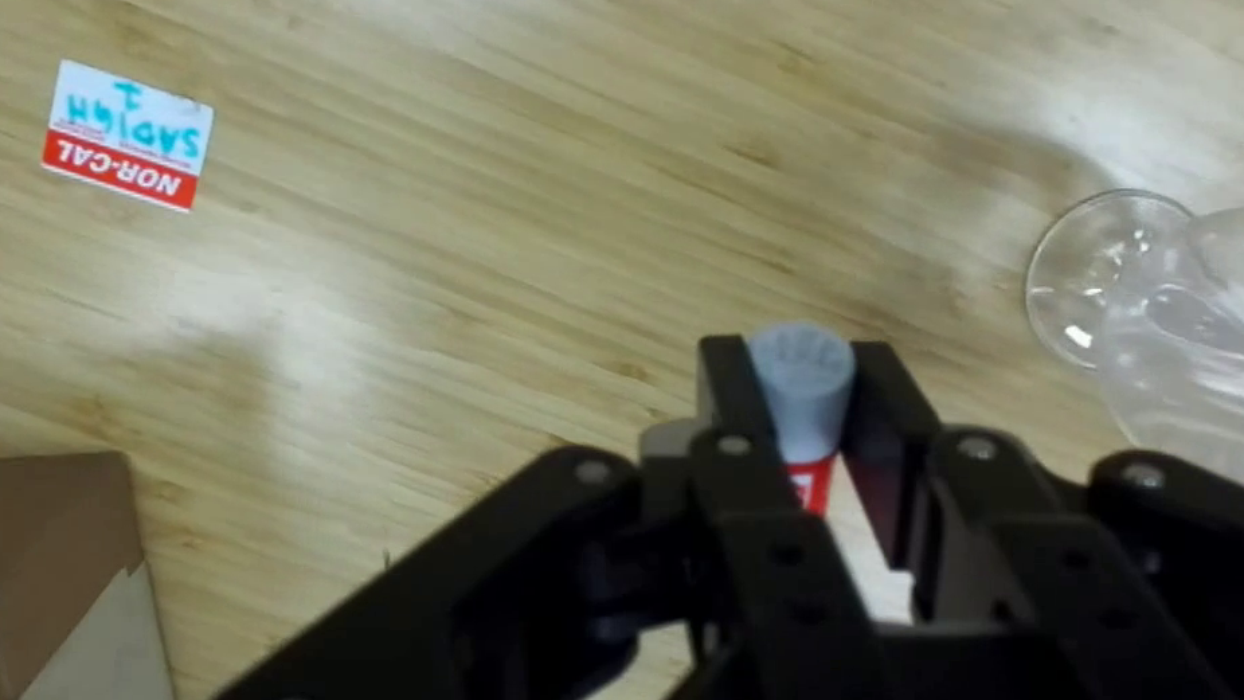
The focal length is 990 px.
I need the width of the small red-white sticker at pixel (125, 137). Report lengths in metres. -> Something like 0.051 metres.
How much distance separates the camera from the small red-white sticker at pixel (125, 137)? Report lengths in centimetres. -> Roughly 32.9 centimetres.
